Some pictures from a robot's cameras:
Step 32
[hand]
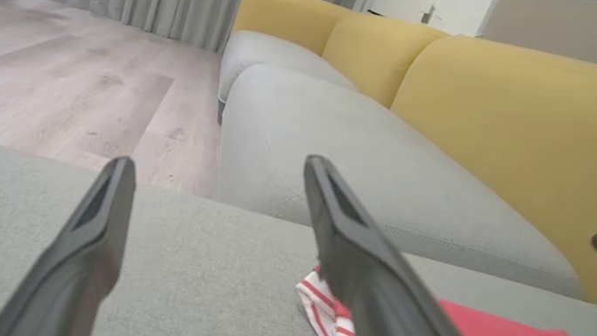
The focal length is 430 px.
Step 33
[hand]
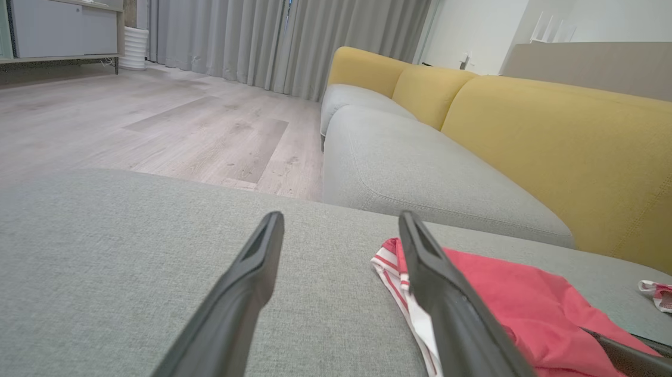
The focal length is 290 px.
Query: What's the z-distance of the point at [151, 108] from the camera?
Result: around 1.80 meters
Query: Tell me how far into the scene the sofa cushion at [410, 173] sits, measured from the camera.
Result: around 0.68 meters
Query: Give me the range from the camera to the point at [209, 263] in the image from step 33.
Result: around 0.24 meters
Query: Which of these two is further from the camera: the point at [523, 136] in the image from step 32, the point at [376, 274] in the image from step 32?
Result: the point at [523, 136] in the image from step 32
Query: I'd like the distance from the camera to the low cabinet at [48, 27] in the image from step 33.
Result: around 1.64 meters
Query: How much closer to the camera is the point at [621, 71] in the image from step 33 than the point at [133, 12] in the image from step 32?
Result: 2.36 meters
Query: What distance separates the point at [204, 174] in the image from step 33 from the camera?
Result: around 1.20 meters
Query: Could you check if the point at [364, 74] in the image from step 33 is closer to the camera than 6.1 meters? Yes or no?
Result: yes
